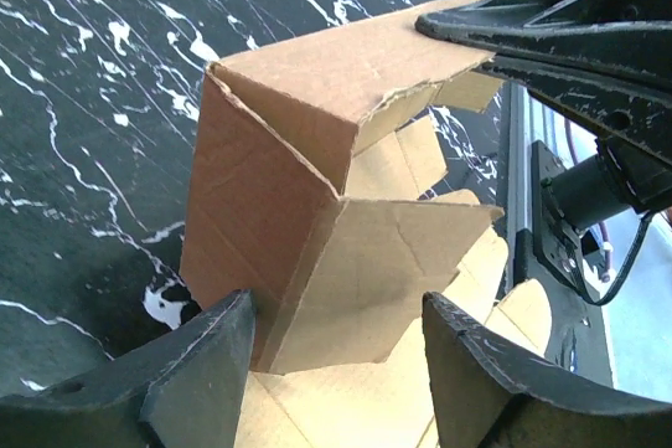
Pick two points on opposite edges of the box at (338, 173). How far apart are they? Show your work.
Actual size ~ 12.1 cm
Edges: (331, 28), (349, 363)
Size in the image = sqrt((349 - 331)**2 + (363 - 28)**2) = 335 px
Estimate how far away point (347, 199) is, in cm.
11.6
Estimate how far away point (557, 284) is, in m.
0.431
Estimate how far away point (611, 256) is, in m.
0.558
